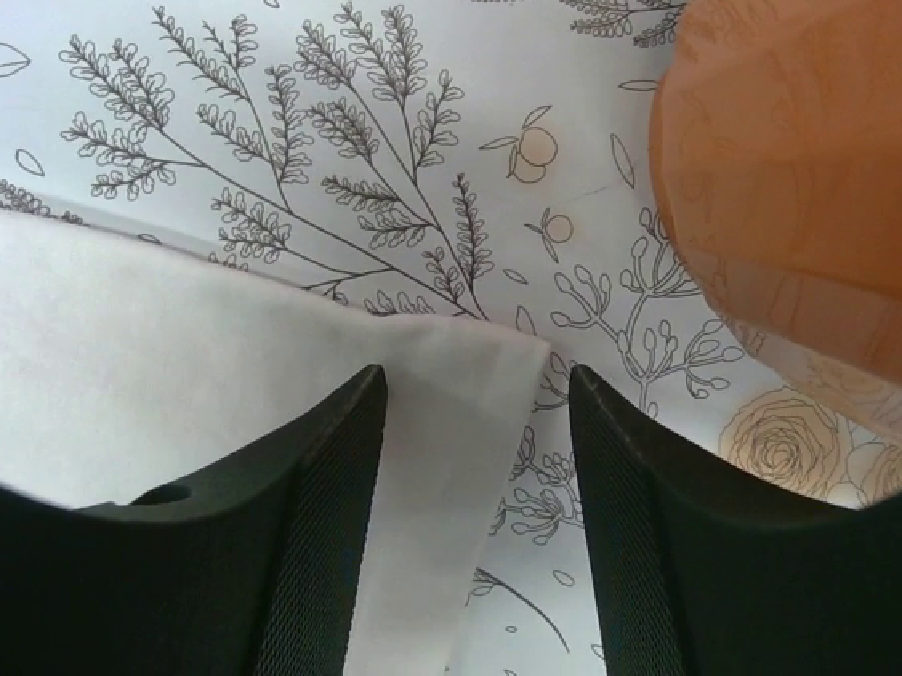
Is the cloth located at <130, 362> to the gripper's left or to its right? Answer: left
